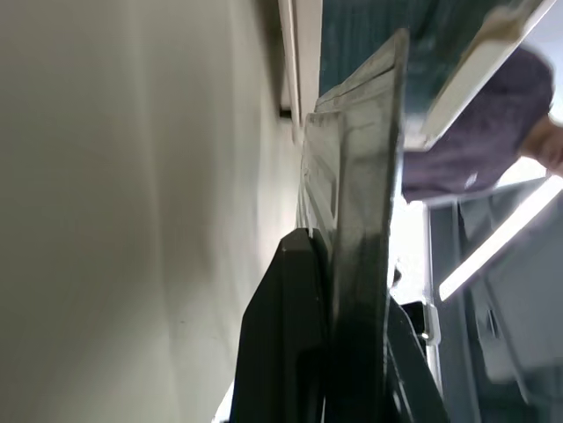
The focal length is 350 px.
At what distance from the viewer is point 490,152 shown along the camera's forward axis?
0.96 metres

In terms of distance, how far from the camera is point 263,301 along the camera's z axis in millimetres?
67

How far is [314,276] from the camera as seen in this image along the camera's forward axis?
2.76 inches

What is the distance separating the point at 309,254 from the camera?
0.08 metres

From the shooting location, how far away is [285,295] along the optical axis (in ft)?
0.22

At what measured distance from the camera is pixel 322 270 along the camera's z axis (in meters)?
0.07

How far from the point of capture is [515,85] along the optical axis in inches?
35.99

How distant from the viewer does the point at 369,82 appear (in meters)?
0.07
